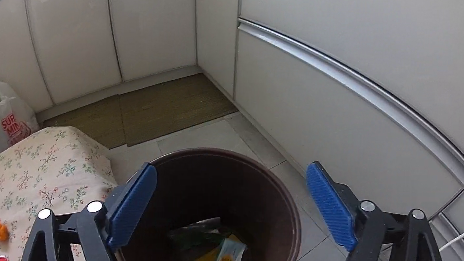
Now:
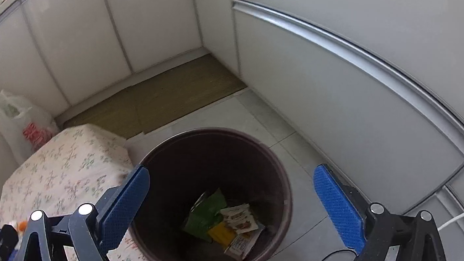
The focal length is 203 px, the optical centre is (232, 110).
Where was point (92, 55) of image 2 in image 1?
[84, 55]
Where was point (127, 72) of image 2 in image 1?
[118, 79]
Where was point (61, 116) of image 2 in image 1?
[42, 113]
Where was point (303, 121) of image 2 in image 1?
[298, 149]
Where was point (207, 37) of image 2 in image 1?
[203, 56]
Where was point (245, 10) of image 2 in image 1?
[251, 31]
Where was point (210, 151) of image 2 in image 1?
[207, 173]
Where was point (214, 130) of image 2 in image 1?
[216, 152]
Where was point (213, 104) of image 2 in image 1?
[203, 125]
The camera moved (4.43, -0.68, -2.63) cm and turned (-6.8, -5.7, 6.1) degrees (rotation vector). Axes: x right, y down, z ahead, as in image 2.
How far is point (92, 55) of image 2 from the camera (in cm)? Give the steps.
Match in image 1: (84, 55)
Lens distortion: too large to triangulate
Depth ≈ 77.0 cm
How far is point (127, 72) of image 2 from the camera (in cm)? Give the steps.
Match in image 1: (118, 79)
Lens distortion: too large to triangulate
Depth ≈ 93.1 cm
